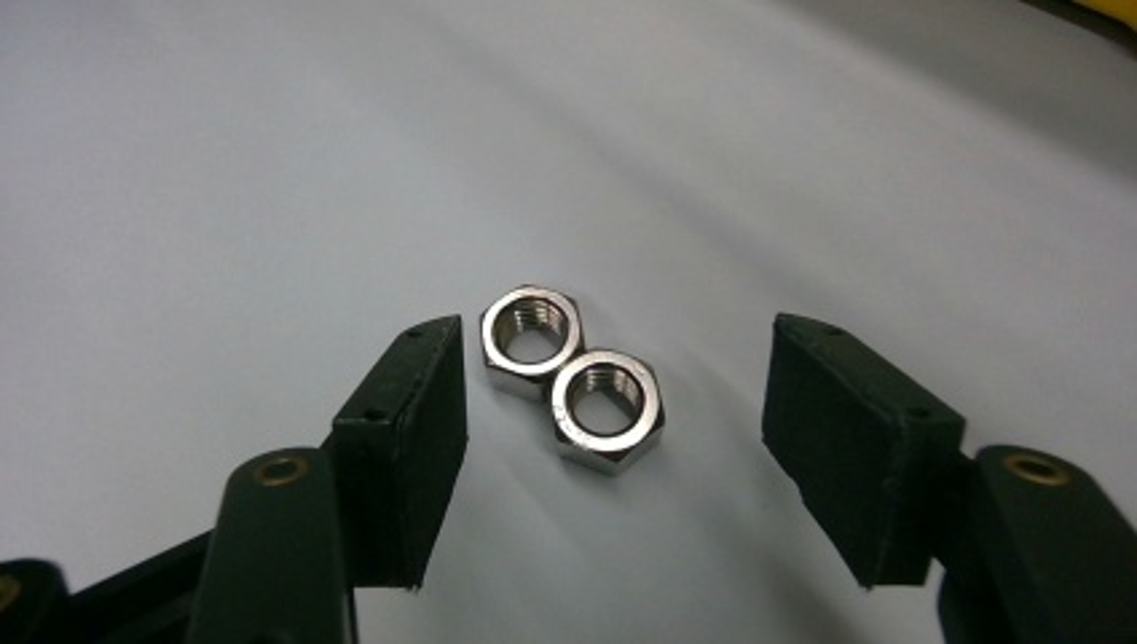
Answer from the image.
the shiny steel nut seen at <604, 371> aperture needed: 0.8 inches
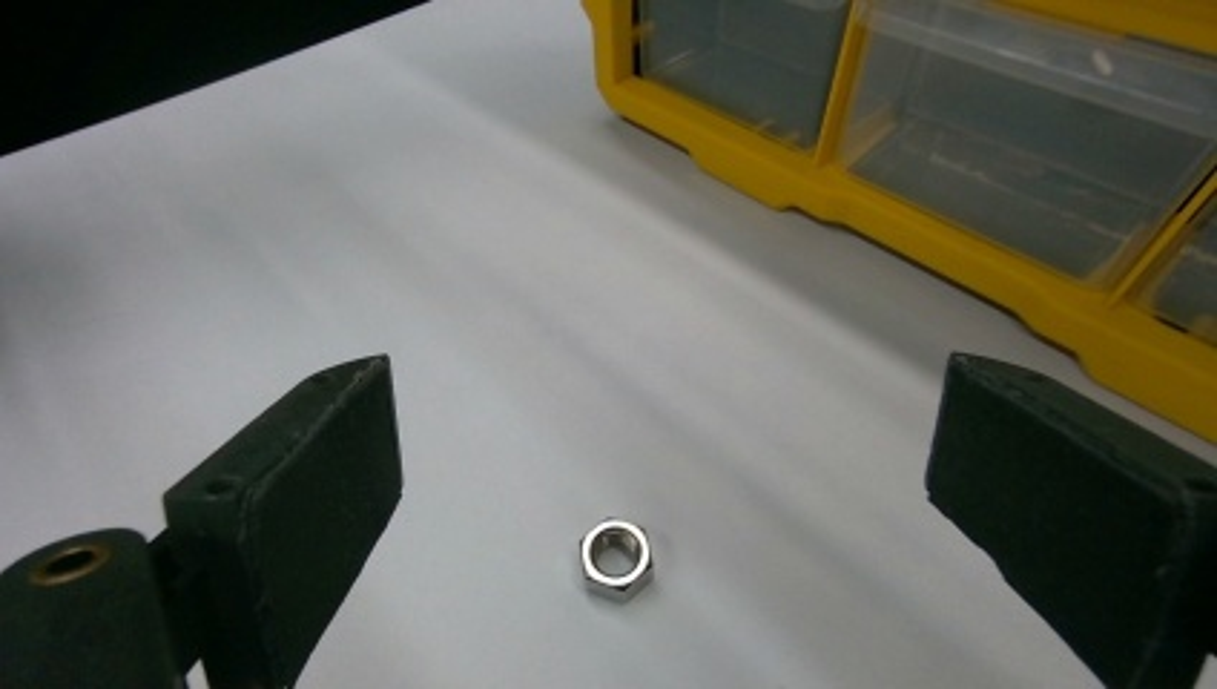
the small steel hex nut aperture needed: 0.8 inches
